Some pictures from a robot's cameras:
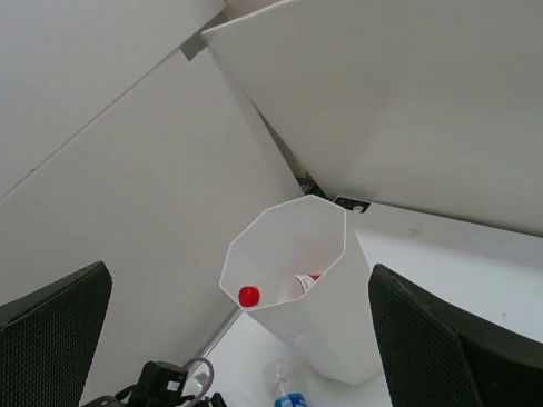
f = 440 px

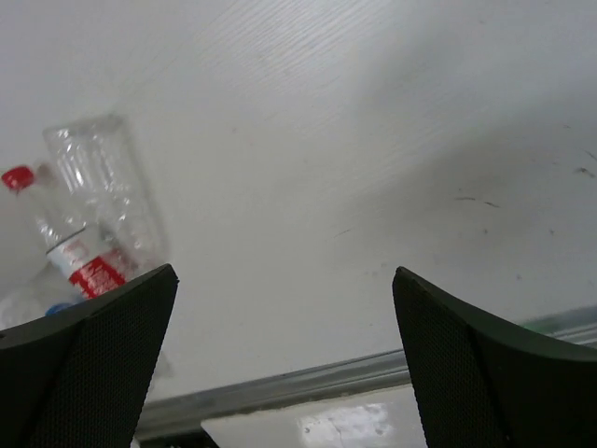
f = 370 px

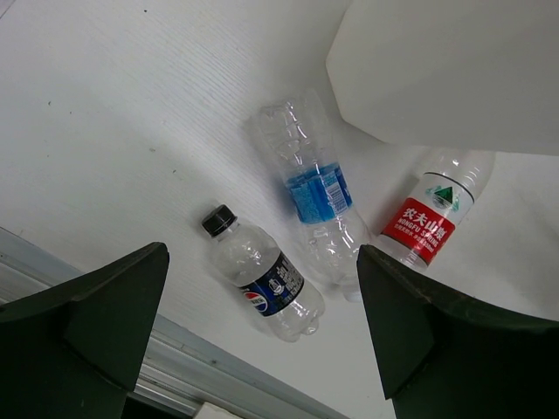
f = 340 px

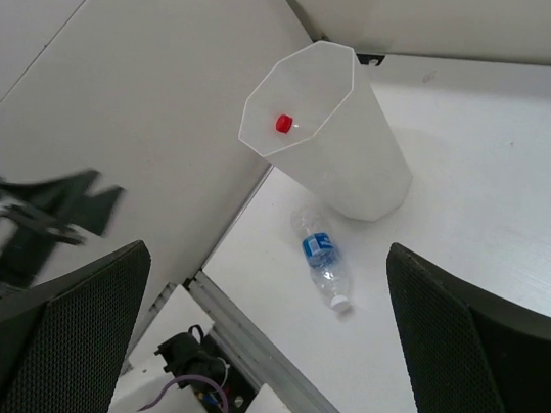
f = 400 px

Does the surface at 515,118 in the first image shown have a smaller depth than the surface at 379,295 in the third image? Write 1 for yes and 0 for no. 0
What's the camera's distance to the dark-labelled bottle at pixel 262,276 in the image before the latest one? 32 centimeters.
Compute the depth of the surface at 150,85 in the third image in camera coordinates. 32 centimeters.
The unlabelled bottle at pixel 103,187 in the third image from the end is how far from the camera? 44 centimeters.
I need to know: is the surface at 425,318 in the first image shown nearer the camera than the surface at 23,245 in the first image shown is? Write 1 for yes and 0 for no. 1
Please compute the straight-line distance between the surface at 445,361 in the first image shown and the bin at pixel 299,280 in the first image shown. 70 centimeters.
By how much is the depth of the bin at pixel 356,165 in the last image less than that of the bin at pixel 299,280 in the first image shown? 16 centimeters.
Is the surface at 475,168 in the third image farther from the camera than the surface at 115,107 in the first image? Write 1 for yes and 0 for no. 0
